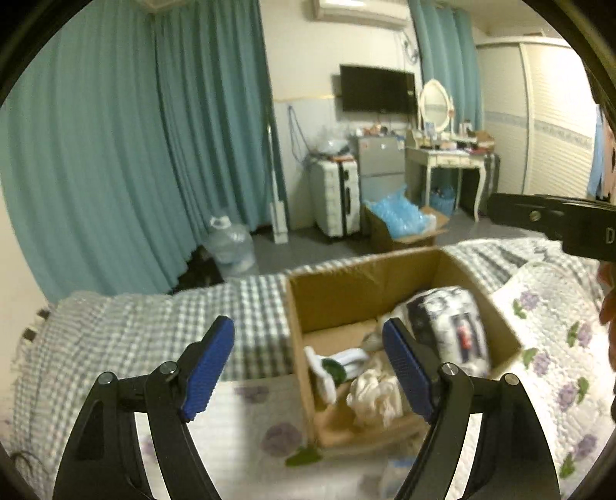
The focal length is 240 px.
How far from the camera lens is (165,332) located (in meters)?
0.334

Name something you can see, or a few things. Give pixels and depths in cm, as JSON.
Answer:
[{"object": "grey checked blanket", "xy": [154, 327], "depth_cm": 34.5}, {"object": "white floral packaged pillow", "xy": [458, 327], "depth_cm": 18.5}, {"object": "crumpled cream cloth", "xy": [379, 396], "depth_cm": 19.2}, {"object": "open cardboard box", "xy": [347, 287], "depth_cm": 28.5}]

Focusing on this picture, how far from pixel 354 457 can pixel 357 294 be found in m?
0.201

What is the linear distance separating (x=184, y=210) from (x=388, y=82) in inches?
81.29

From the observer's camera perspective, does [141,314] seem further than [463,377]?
Yes

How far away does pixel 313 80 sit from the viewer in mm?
1512

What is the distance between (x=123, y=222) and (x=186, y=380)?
1.299 meters

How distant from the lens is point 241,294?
0.396 m

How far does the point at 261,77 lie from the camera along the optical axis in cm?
148.9

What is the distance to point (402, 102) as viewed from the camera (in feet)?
5.305

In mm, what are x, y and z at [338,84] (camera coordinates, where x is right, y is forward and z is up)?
(272, 1547, 1420)

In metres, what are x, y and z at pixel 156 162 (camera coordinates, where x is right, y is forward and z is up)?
(-1.069, 1.361, 0.688)

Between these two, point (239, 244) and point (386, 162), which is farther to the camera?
point (386, 162)

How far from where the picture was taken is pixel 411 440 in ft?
0.597

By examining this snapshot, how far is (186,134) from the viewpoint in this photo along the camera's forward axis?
61.90 inches

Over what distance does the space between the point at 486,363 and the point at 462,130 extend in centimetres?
248.9

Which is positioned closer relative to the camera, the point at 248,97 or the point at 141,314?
the point at 141,314

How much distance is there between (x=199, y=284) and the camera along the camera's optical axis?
150.5cm
